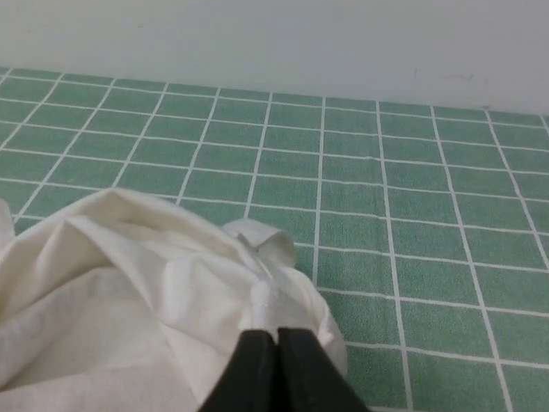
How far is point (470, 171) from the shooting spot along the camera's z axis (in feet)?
1.551

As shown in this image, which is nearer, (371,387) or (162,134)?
(371,387)

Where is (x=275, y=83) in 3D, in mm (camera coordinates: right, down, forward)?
(1, -110, 564)

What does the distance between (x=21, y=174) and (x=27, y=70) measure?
0.601 ft

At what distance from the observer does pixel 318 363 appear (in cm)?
9.9

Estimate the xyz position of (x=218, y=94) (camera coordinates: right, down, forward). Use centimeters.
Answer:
(-5.1, -10.1, 57.0)

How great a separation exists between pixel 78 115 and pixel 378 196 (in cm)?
26.0

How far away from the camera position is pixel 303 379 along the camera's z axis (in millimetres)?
93

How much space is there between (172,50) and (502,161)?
11.43 inches

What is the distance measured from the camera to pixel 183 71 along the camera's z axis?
56.8 centimetres

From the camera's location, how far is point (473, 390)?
0.302 m

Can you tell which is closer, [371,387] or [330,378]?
[330,378]

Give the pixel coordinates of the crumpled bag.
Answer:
(41, 340)

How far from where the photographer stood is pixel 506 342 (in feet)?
1.080

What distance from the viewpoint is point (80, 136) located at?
19.48 inches

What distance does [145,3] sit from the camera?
529 millimetres

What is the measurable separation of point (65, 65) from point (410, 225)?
35.5 cm

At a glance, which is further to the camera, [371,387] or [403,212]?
[403,212]
